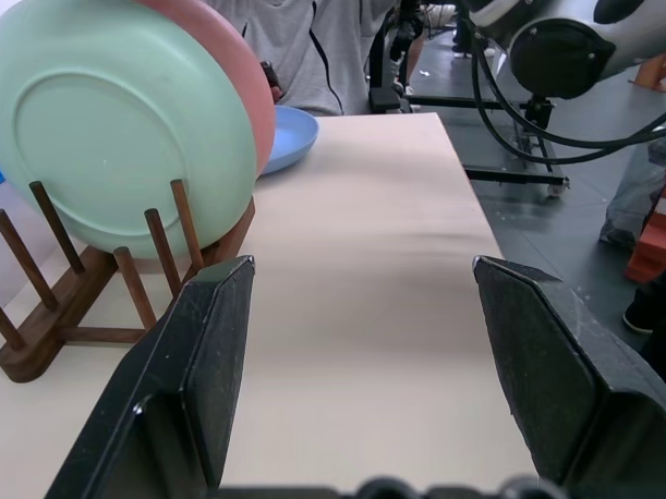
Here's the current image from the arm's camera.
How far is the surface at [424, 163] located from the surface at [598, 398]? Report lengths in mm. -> 461 mm
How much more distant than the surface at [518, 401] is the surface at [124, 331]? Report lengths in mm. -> 210 mm
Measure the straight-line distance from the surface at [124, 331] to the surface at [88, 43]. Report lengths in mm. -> 182 mm
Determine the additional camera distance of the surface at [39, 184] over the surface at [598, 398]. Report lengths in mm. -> 235 mm
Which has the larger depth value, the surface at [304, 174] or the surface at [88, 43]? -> the surface at [304, 174]
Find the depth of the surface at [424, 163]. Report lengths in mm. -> 501 mm
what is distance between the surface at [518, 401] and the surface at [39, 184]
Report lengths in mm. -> 331 mm
